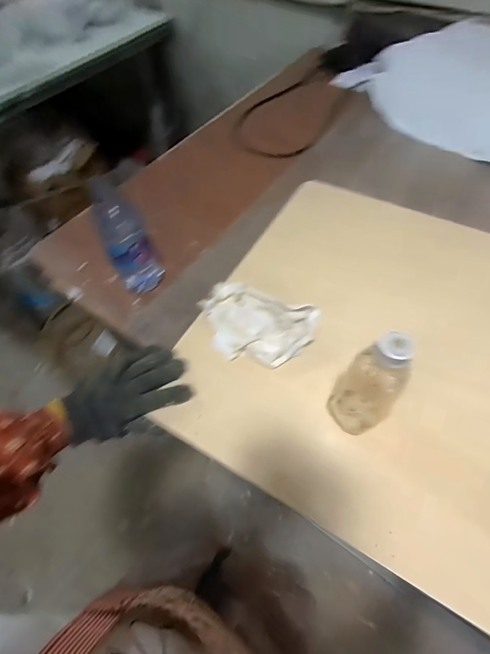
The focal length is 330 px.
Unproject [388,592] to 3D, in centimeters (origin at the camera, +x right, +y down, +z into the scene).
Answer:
(41.5, 76.8, 95.0)

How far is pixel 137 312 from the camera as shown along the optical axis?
1.732 feet

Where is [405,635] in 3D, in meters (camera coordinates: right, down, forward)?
(0.434, 0.832, 0.888)

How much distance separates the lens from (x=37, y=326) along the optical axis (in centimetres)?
147.9

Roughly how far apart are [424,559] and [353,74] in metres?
1.175

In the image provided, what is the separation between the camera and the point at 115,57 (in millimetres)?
1233

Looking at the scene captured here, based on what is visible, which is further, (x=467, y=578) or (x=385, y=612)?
(x=385, y=612)

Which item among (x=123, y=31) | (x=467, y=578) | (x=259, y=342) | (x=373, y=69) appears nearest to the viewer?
(x=259, y=342)

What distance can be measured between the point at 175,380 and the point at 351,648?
1010mm

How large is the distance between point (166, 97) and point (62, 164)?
563 mm

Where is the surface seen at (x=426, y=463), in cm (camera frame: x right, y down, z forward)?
(38.0, 28.5, 68.9)

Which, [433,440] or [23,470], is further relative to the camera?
[433,440]

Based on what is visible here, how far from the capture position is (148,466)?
1111 mm

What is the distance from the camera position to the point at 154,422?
16.02 inches

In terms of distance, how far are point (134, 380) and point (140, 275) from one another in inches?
7.31

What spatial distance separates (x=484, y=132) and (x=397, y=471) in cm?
72.6

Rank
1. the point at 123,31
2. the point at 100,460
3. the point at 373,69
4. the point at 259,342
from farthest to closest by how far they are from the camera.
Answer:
the point at 123,31 > the point at 100,460 > the point at 373,69 > the point at 259,342

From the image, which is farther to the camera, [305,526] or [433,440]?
[305,526]

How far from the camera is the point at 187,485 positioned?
3.726ft

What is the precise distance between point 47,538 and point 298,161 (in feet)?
4.105

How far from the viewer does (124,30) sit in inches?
49.20

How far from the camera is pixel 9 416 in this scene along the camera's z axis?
0.358m

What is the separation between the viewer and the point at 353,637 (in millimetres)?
916
